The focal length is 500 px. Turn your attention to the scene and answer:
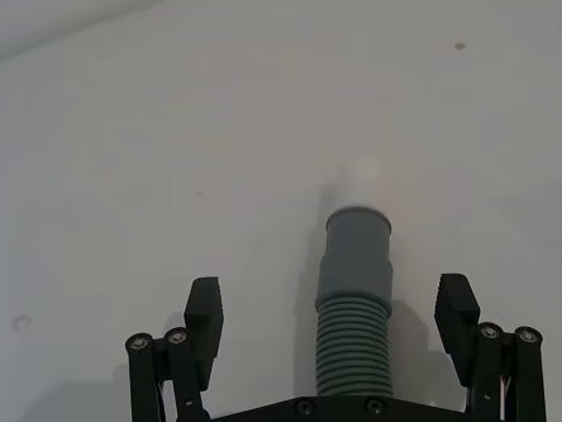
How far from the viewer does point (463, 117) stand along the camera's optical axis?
242mm

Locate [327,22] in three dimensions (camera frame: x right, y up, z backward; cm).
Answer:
(2.9, 11.7, -31.3)

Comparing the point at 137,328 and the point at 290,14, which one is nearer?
the point at 137,328

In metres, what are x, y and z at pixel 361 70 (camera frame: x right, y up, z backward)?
(0.045, 0.079, -0.281)

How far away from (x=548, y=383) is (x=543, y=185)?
87mm

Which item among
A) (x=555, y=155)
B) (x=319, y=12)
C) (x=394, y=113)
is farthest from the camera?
(x=319, y=12)

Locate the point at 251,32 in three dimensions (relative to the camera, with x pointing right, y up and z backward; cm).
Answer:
(-1.8, 11.2, -32.1)

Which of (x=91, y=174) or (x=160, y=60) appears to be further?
(x=160, y=60)

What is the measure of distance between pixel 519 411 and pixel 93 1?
36.3cm

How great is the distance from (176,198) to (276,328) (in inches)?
3.46

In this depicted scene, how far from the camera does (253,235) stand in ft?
0.73

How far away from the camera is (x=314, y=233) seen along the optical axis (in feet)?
0.71

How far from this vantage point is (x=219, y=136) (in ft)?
0.88

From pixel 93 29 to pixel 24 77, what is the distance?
0.189 feet

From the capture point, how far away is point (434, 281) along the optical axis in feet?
0.62

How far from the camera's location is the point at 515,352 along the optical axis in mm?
135

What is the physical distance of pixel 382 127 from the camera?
0.25 metres

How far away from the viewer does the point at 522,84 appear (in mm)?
247

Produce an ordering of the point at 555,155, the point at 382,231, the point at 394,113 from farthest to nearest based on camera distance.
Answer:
1. the point at 394,113
2. the point at 555,155
3. the point at 382,231

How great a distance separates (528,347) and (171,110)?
223 millimetres

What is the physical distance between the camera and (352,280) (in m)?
0.16

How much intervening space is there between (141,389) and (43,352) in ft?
0.29

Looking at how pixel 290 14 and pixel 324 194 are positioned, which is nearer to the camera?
pixel 324 194
